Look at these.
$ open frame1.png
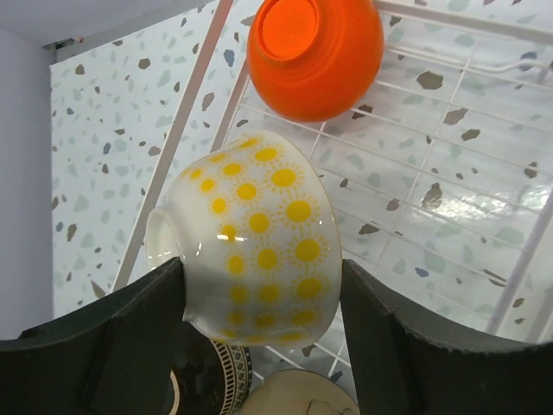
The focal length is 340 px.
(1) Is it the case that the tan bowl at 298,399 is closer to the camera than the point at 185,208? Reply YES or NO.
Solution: NO
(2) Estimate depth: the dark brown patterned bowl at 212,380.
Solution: 25.4 cm
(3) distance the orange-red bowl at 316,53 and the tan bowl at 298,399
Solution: 23.9 cm
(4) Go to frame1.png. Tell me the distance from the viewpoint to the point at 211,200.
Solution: 13.7 cm
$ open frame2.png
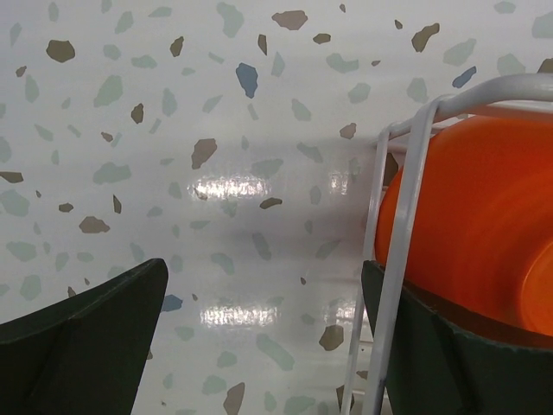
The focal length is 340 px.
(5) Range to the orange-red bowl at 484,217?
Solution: 10.6 cm
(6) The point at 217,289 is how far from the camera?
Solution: 22.0 cm
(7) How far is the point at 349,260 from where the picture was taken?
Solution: 21.2 cm
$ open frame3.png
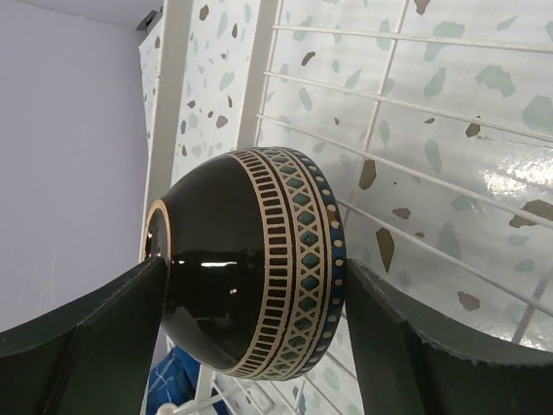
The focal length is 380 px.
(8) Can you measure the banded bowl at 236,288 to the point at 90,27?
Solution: 52.5 cm
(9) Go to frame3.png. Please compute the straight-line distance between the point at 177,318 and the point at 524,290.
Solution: 14.9 cm
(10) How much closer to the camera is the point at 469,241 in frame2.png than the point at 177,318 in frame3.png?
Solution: 2.3 cm
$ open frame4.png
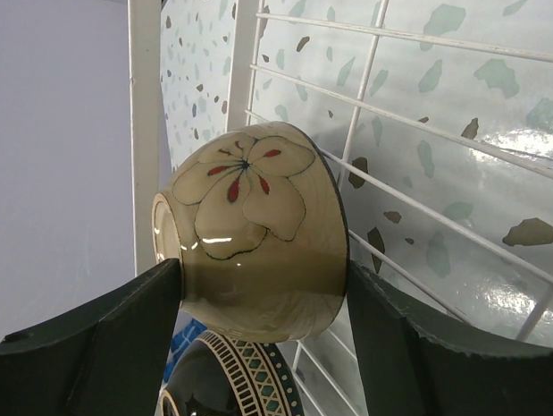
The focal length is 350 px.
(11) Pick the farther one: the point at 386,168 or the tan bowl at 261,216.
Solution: the point at 386,168
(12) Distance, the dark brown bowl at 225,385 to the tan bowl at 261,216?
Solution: 12.1 cm
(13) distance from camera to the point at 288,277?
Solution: 13.0 cm
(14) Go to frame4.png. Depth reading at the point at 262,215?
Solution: 12.8 cm
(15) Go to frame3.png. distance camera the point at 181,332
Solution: 13.3 cm
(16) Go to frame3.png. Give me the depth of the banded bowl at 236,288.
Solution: 12.2 cm
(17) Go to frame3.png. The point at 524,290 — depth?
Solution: 16.8 cm
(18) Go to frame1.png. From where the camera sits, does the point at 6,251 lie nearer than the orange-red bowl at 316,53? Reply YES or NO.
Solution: NO
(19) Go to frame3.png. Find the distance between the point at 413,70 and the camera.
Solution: 20.2 cm
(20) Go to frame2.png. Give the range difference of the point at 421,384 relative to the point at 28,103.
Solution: -13.3 cm
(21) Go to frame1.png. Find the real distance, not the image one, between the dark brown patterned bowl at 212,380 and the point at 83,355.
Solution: 21.3 cm
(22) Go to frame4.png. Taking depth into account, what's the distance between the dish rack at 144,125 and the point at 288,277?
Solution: 11.4 cm
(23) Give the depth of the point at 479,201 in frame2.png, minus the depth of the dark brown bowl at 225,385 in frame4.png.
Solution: -8.8 cm
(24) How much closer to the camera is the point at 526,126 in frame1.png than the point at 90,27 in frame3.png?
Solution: 24.4 cm
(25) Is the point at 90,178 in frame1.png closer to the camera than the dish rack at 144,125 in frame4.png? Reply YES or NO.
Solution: NO
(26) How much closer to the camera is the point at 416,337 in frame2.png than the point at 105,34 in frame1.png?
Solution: 37.2 cm
